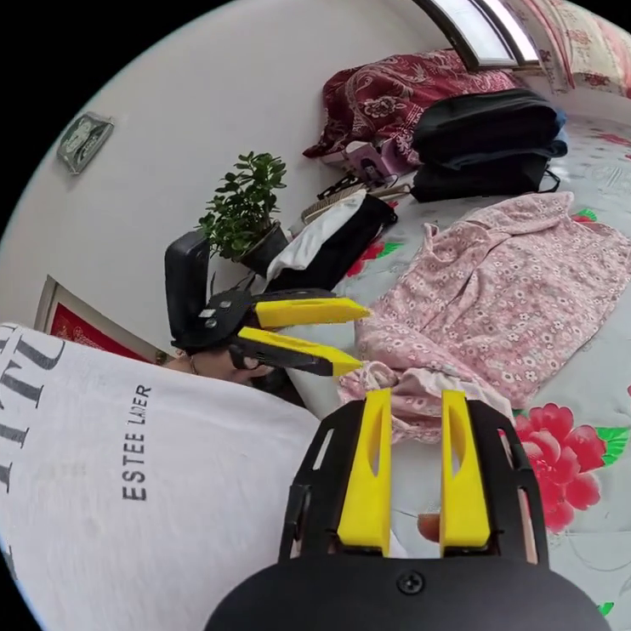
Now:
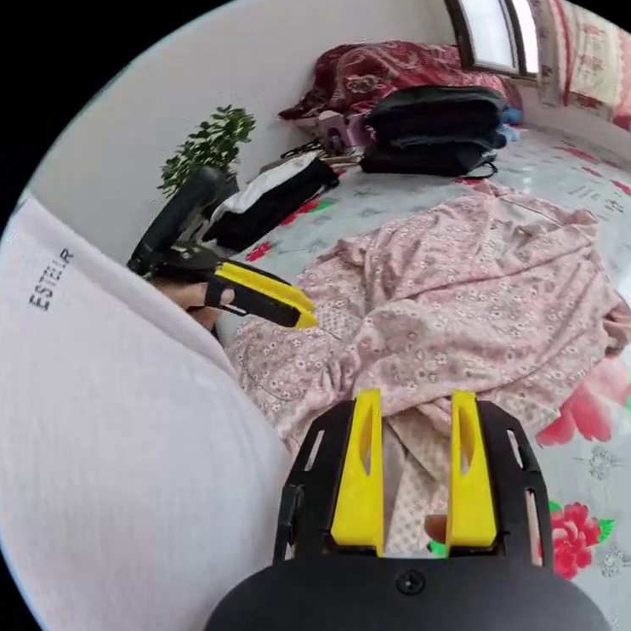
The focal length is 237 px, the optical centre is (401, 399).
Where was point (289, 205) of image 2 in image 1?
[352, 252]
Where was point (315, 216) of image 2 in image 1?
[386, 261]
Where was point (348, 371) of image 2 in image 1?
hidden
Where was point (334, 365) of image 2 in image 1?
hidden
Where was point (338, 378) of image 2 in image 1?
hidden
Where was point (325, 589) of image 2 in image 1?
on the gripper
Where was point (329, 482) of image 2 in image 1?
on the gripper
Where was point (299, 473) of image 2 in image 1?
on the gripper
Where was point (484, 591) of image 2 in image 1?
on the gripper
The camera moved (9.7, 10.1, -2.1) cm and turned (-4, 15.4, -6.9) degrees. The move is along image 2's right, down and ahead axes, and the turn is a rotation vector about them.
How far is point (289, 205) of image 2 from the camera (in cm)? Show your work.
Same point in image 1: (352, 252)
Lens distortion: too large to triangulate
Depth ~ 47.4 cm
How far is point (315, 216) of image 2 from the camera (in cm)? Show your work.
Same point in image 1: (386, 261)
Lens distortion: too large to triangulate
Depth ~ 47.0 cm
